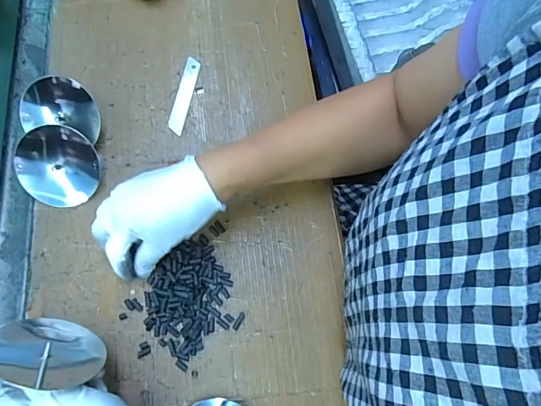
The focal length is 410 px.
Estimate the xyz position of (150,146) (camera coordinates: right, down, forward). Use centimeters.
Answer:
(-13.4, -6.3, 44.8)

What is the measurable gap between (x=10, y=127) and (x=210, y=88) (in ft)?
0.763

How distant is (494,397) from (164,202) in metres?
0.259

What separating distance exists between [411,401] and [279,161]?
216 mm

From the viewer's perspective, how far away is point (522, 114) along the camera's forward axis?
0.195 m

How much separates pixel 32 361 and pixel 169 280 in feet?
0.428

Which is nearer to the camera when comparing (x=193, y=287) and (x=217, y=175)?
(x=217, y=175)

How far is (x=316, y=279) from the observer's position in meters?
0.414

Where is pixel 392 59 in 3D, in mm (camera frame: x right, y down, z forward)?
(181, -214, 630)

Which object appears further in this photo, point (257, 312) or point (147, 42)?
point (147, 42)

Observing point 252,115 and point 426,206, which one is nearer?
point 426,206

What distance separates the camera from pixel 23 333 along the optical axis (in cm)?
30.6

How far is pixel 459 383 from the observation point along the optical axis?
0.626 feet

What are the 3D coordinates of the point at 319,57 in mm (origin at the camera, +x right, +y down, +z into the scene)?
(90, -269, 772)

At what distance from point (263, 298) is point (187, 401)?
0.376 ft

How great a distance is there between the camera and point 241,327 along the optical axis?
38.9 cm

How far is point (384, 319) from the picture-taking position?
0.245 m

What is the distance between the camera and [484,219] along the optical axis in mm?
201

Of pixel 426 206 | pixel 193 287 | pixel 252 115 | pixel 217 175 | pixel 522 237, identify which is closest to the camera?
pixel 522 237

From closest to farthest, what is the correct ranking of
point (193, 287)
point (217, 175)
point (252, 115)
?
1. point (217, 175)
2. point (193, 287)
3. point (252, 115)

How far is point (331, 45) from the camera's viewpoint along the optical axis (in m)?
0.668

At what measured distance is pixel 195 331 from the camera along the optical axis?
14.98 inches

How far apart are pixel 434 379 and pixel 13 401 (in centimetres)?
27.7
